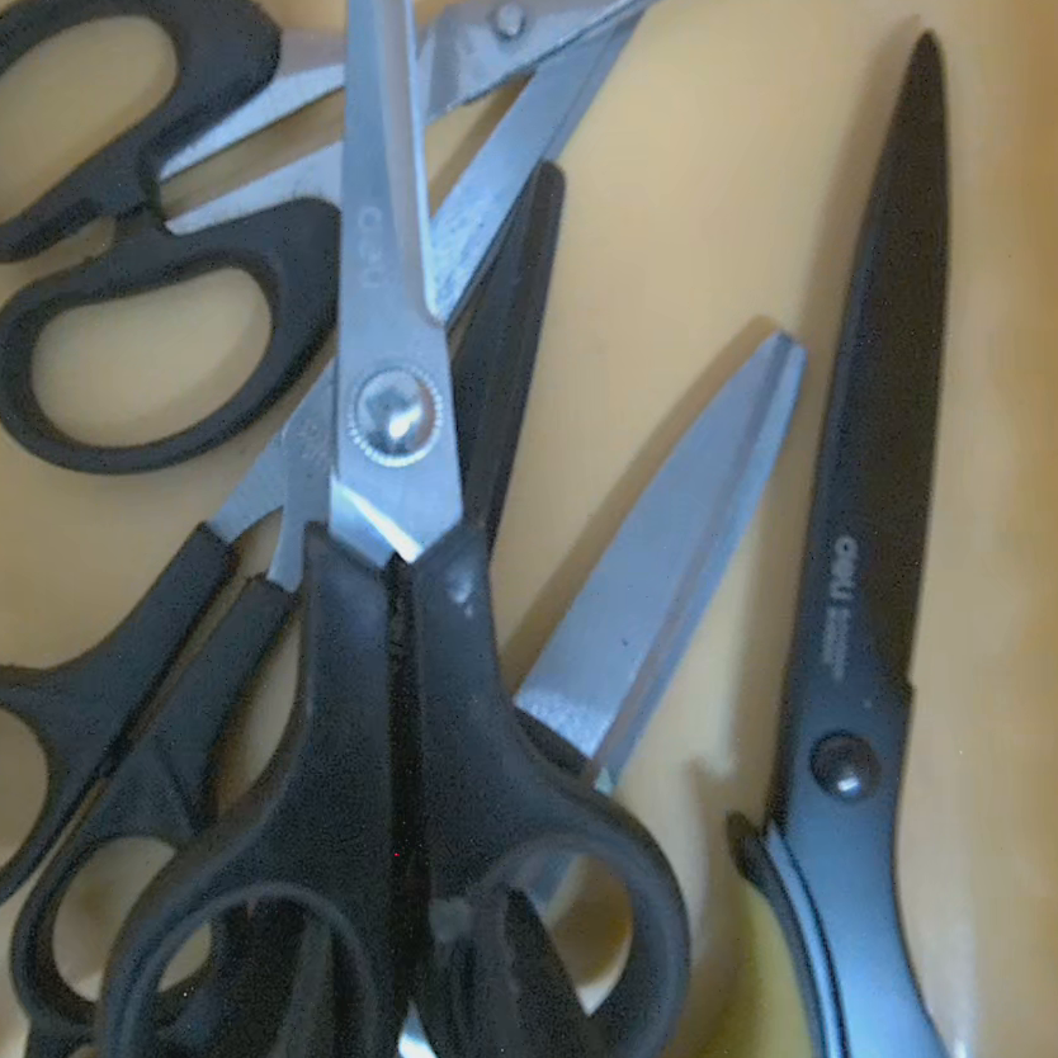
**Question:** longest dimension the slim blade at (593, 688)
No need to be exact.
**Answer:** 0.05m

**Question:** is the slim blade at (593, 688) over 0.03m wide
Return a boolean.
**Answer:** false

